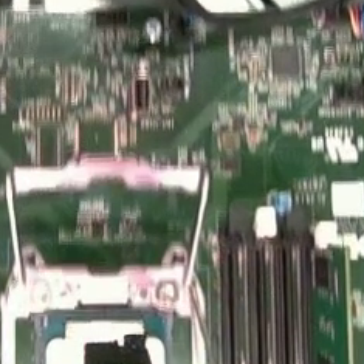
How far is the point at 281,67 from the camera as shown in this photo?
24.5cm

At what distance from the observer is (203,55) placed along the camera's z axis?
0.240 meters

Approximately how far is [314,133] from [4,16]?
12.9cm

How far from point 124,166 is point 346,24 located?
0.103m

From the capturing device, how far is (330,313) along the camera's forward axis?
0.227 m

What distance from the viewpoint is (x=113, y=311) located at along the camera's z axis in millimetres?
230

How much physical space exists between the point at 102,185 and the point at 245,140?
0.189ft

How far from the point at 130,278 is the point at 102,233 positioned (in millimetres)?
19

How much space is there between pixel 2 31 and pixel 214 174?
99 millimetres

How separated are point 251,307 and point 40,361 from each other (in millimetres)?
80

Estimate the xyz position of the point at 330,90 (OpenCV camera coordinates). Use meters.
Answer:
(0.057, -0.036, 0.249)

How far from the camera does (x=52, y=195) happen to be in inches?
9.01

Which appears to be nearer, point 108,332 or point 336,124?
point 108,332

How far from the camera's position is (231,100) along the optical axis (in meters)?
0.242

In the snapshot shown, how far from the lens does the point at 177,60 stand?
0.239 m

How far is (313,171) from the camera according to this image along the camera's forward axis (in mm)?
247

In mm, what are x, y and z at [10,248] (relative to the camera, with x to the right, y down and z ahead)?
(-65, 25, 228)

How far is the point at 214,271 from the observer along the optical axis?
9.46 inches

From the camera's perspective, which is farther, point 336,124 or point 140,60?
point 336,124

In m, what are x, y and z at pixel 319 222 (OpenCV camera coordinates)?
(0.048, 0.014, 0.229)
